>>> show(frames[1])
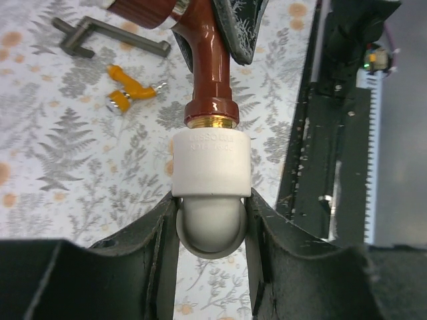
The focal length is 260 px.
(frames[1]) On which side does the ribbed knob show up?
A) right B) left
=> B)
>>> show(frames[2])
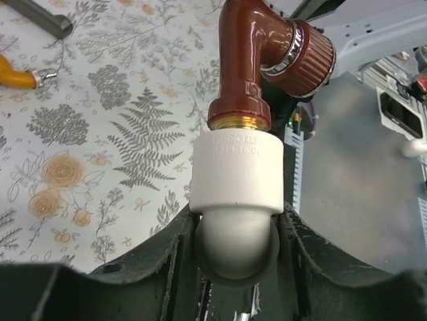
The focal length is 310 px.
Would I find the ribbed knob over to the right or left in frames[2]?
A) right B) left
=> A)
